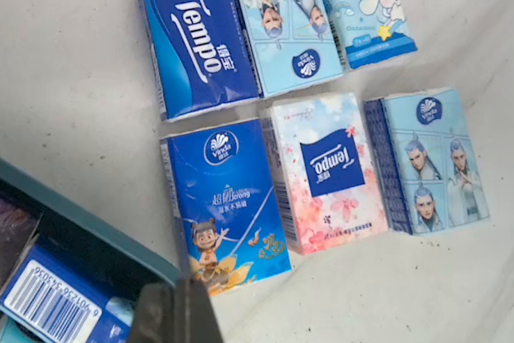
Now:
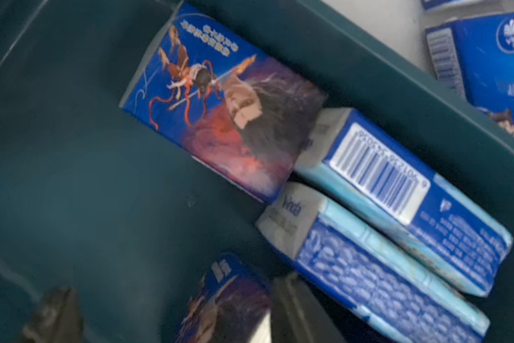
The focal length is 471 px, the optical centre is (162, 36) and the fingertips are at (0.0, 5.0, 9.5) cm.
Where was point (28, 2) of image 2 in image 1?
out of view
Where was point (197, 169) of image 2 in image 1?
out of view
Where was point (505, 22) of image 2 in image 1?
[212, 137]
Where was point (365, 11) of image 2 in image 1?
[107, 125]
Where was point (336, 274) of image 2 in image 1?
out of view
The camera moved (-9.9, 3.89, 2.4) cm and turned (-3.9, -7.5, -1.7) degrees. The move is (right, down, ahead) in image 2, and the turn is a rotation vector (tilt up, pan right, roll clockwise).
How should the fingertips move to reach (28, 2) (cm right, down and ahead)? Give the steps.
Match in image 1: out of view, so can't triangulate
Depth ≈ 21.4 cm
Right of the camera = (x - centre x) · depth / focal length = (28 - 162) · 21.4 / 471 = -6.1 cm
Down from the camera = (y - centre y) · depth / focal length = (2 - 36) · 21.4 / 471 = -1.5 cm
From the fingertips = (right, down, depth) - fingertips = (-6.1, -1.5, 21.4) - (0.0, 5.0, 9.5) = (-6.1, -6.5, 11.9) cm
Between the fingers? no
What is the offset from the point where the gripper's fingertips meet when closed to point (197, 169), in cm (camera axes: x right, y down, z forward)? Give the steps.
Match in image 1: out of view, so can't triangulate
Depth ≈ 21.4 cm
Right of the camera ≈ 1.6 cm
Down from the camera ≈ 5.7 cm
From the fingertips = (right, down, depth) - fingertips = (1.6, 5.7, 21.4) - (0.0, 5.0, 9.5) = (1.6, 0.7, 11.9) cm
Between the fingers? no
